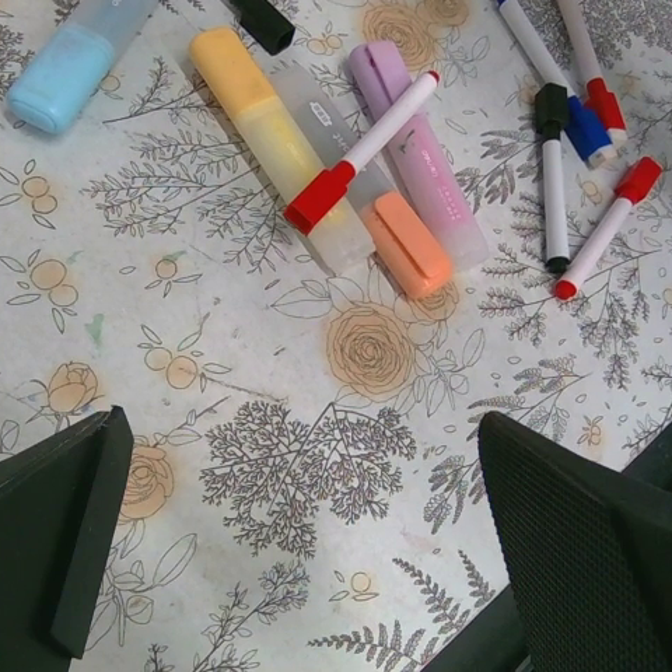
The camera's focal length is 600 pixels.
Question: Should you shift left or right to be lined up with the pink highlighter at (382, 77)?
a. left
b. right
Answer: b

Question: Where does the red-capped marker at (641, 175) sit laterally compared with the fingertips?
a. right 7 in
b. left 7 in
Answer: a

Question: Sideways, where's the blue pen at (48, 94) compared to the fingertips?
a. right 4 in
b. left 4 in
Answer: b

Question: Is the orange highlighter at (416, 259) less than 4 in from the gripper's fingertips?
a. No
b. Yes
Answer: a

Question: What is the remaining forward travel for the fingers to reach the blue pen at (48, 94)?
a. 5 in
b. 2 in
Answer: a

